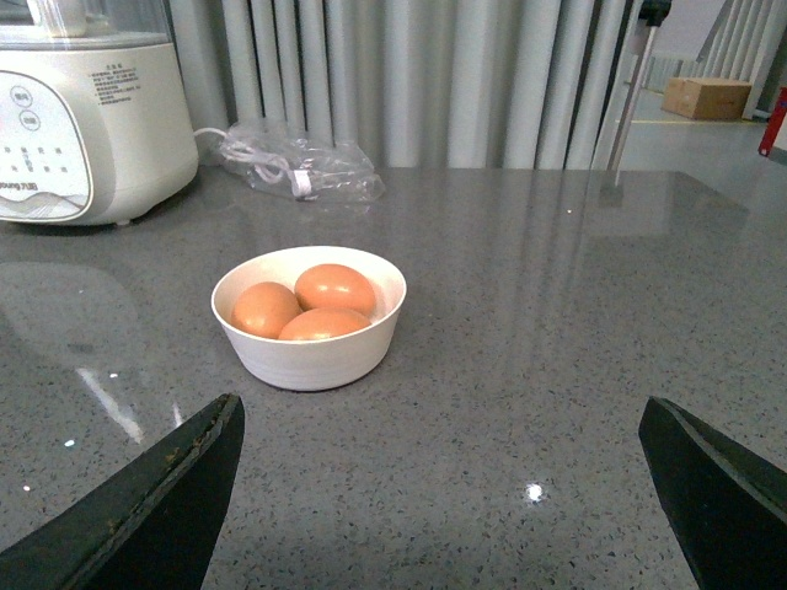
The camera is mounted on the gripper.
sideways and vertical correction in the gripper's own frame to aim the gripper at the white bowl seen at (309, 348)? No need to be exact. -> 5 cm left, then 8 cm down.
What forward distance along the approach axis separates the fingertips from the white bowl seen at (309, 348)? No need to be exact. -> 14 cm.
